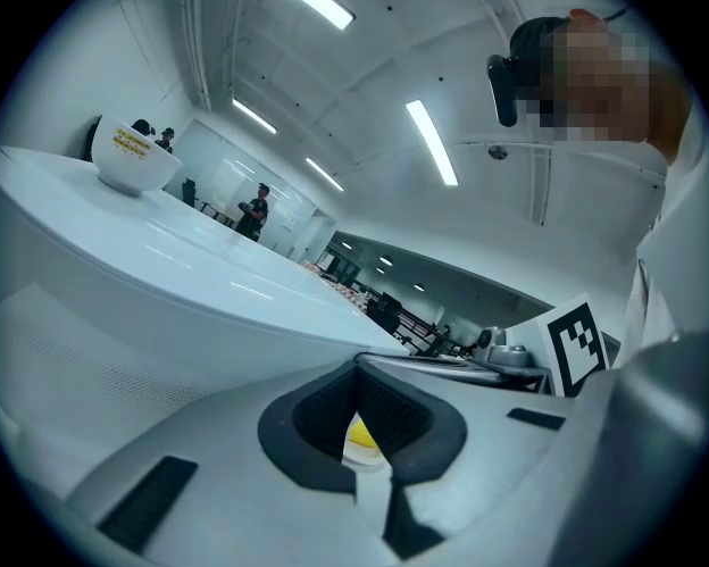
range point column 327, row 276 to point column 370, row 193 (feet) = 10.1
point column 420, row 124 z-depth (feet) = 4.4
point column 370, row 193 z distance from camera (feet) = 16.0
Euclidean distance point column 420, row 124 to point column 501, row 339 (feet) = 7.2
distance from camera to point column 327, row 276 (feet) = 11.9
point column 368, row 196 depth estimate (feet) = 16.0
farther object (point column 216, row 207 | point column 501, row 339) = point column 216, row 207
